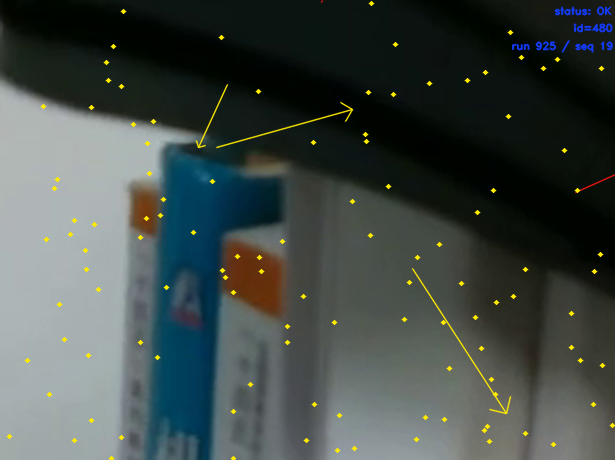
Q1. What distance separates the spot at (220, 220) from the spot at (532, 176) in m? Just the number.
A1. 0.095

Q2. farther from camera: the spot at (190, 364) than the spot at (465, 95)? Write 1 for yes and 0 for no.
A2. 1

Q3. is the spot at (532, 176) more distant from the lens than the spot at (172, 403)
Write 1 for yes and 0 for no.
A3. 0

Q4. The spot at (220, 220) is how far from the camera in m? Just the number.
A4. 0.172

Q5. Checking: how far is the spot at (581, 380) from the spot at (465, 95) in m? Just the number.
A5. 0.035

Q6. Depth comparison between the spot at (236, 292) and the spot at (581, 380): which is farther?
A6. spot at (236, 292)

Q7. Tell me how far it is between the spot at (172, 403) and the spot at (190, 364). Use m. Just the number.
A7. 0.008

